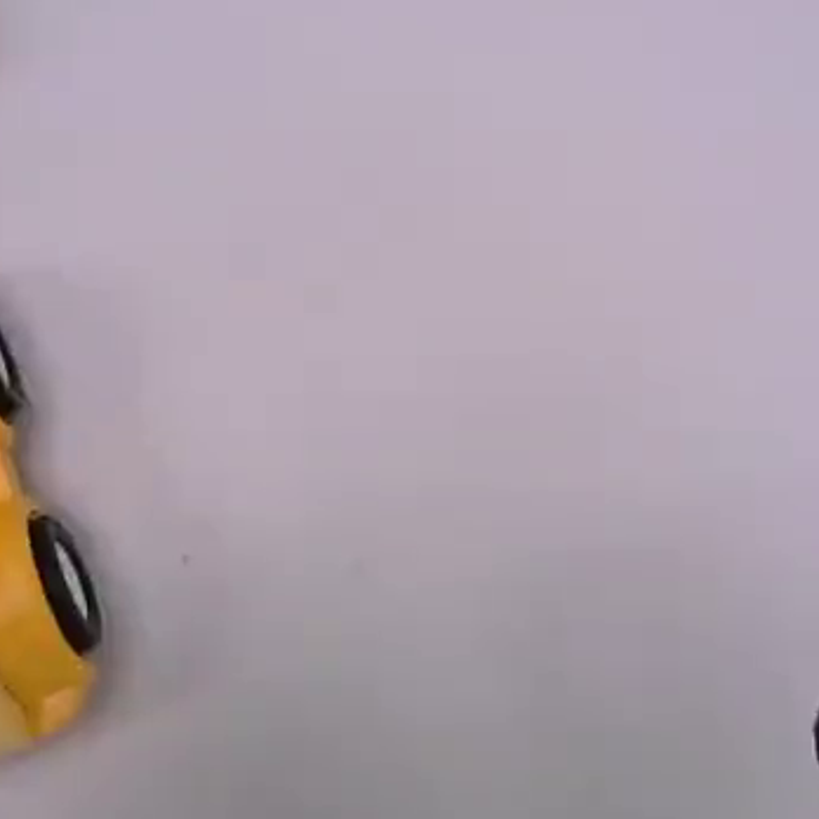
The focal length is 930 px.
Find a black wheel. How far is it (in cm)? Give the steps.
Pixel: (57, 561)
Opposite edges: (36, 514), (94, 648)
Size in the image = √((94 - 36)² + (648 - 514)²) = 146 px
Real size ≈ 2.6 cm
Depth = focal length · real size / size in the image = 930 · 2.6 / 146 = 16.6 cm
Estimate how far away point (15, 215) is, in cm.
20.5
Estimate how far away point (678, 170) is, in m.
0.224
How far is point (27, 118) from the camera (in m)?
0.211
